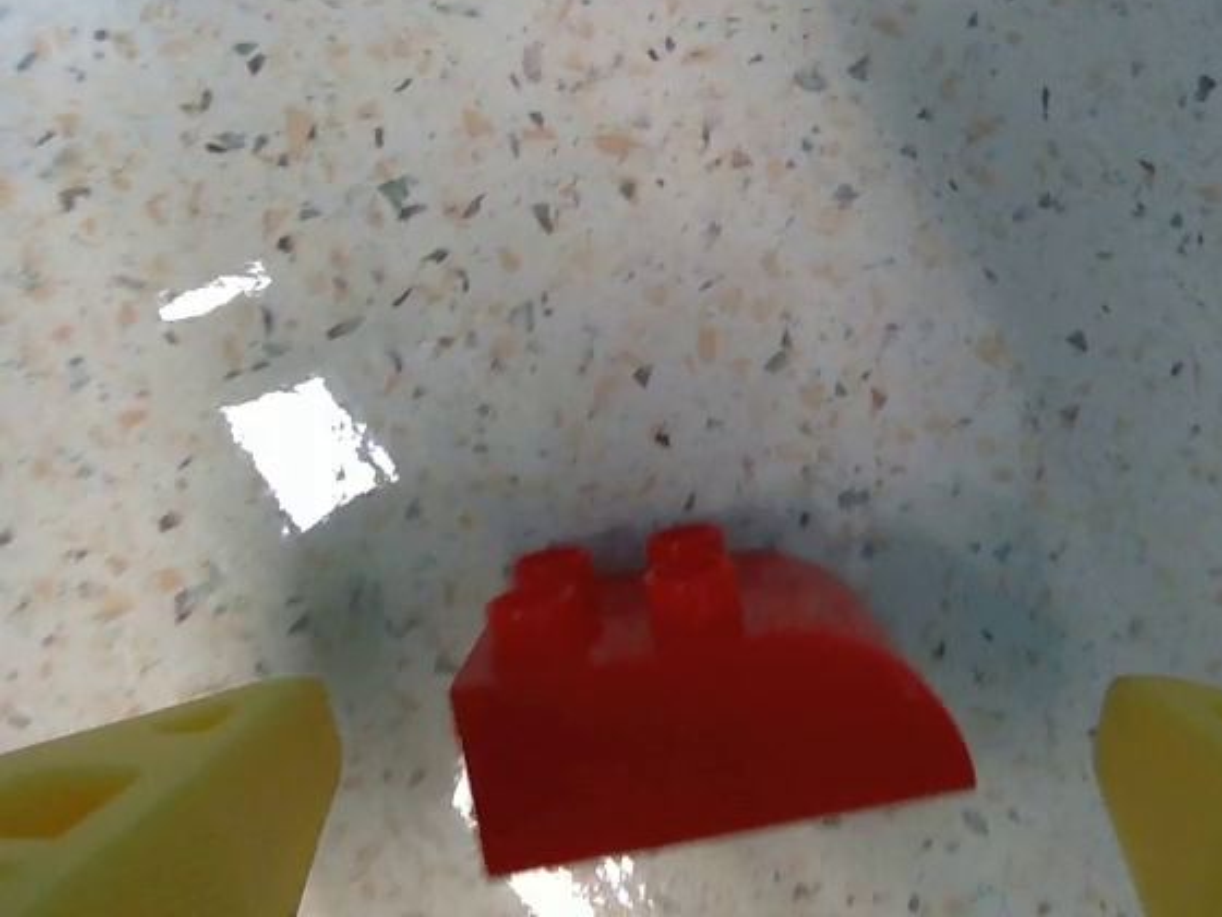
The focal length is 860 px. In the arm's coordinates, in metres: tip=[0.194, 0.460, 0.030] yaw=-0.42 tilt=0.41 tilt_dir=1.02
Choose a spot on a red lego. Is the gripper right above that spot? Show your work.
Red lego: pixel (705, 693)
Spot straight below the gripper: (714, 719)
Offset right in the image ≈ -0.001 m
Offset up in the image ≈ 0.008 m
Image right, in the arm's axes = (cos(yaw), sin(yaw)) = (cos(-0.42), sin(-0.42)) = (0.913, -0.408)
Image up, in the arm's axes = (-sin(yaw), cos(yaw)) = (0.408, 0.913)
Move = offset right × image right + offset up × image up = -0.001 × (0.913, -0.408) + 0.008 × (0.408, 0.913) = (0.002, 0.008) m
Goal = tip + move = (0.194, 0.460) + (0.002, 0.008) = (0.196, 0.468) m
Distance to move = √(0.002² + 0.008²) = 0.008 m
Lined up (within 0.02 m)? 0.008 < 0.02, so yes
